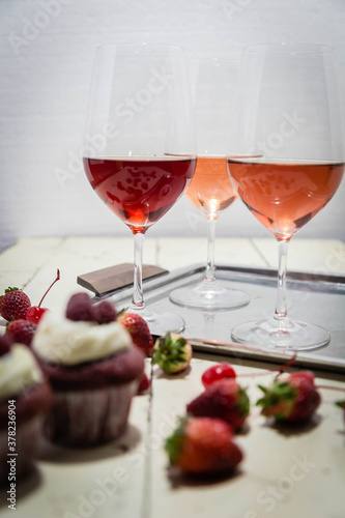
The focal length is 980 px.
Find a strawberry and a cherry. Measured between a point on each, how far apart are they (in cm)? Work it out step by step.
Strawberry: at (203, 447), depth ≈ 51.2 cm
Cherry: at (38, 310), depth ≈ 75.4 cm
Difference in the image plane ≈ 13.2 cm
Depth difference = 75.4 - 51.2 = 24.2 cm
Straight-line distance = sqrt(difference in the image plane^2 + depth difference^2) = sqrt(13.2^2 + 24.2^2) = 27.6 cm
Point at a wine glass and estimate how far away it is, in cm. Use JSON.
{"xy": [286, 162], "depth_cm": 68.3}
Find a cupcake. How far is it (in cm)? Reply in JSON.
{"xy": [87, 372], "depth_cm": 54.5}
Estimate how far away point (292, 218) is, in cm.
71.4
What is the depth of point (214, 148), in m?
0.886
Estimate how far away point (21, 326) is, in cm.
63.7
